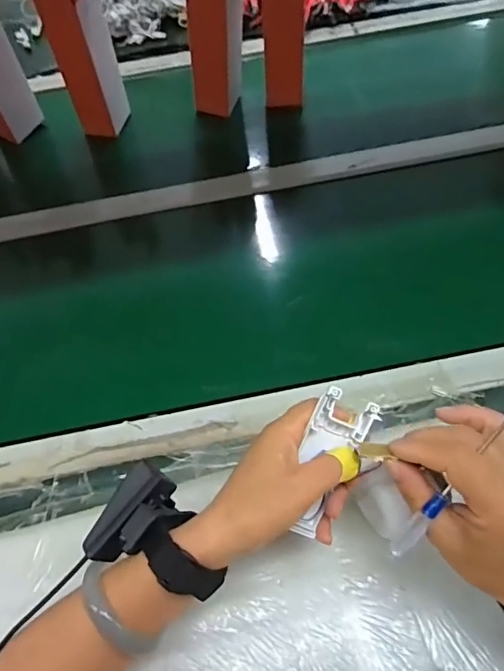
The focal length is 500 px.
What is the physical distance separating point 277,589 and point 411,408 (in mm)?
207

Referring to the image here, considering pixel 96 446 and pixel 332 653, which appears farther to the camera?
pixel 96 446

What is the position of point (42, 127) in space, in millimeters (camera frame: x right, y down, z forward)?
(-331, -320, 808)

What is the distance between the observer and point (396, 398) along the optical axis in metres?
0.48

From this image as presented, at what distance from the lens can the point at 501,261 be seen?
0.68m

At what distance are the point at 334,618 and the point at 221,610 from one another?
0.292 ft

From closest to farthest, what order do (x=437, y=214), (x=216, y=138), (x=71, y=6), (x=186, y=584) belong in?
(x=186, y=584) → (x=71, y=6) → (x=437, y=214) → (x=216, y=138)

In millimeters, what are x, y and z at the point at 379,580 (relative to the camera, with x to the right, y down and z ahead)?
(102, 199, 385)

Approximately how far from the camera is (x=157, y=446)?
1.530 ft

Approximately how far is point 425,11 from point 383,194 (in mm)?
408

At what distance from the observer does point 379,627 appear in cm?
36.4

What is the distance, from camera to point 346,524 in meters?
0.39

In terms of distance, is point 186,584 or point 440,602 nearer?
point 186,584

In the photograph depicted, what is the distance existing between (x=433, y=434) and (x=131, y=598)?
0.726ft

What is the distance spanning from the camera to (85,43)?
2.202 ft

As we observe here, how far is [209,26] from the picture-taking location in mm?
689

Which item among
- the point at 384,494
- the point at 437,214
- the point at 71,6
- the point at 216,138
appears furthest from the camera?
the point at 216,138

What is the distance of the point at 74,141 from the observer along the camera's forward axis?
81.5cm

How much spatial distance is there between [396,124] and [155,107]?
1.228 feet

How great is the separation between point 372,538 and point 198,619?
0.506 feet

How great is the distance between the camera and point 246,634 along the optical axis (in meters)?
0.36

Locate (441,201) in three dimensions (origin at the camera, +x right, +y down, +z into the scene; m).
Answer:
(0.261, -0.180, 0.727)
